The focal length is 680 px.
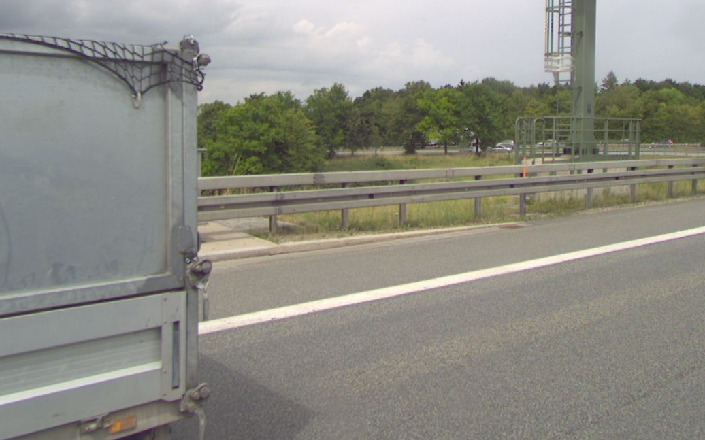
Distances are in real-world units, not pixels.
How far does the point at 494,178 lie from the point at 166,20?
10.8m

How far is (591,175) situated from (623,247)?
229 inches

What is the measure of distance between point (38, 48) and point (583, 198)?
15.8 metres

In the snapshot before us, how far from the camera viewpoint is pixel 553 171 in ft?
53.8

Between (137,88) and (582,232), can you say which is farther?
(582,232)

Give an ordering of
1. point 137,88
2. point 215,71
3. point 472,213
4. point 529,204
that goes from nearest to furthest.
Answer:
point 137,88 → point 215,71 → point 472,213 → point 529,204

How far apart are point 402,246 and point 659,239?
3810mm

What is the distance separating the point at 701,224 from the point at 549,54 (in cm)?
658

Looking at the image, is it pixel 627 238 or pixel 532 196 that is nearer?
pixel 627 238

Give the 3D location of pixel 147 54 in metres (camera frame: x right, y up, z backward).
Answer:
(-0.70, 0.54, -2.26)

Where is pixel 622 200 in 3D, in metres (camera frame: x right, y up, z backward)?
(6.49, 0.46, -16.18)

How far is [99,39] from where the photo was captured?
2.11 meters

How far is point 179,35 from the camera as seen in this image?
2307mm

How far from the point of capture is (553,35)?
16619 mm

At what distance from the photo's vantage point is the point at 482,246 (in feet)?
31.0

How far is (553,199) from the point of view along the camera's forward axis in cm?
1630

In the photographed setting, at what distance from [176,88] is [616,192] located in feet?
56.2

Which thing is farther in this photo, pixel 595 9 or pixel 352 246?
pixel 595 9

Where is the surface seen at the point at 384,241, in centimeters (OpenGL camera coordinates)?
(46, -30, -986)

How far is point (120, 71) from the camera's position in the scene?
2208 millimetres

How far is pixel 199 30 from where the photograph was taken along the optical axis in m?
2.36

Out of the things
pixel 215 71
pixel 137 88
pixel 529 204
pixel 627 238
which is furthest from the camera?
pixel 529 204

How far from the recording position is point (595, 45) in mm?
17606
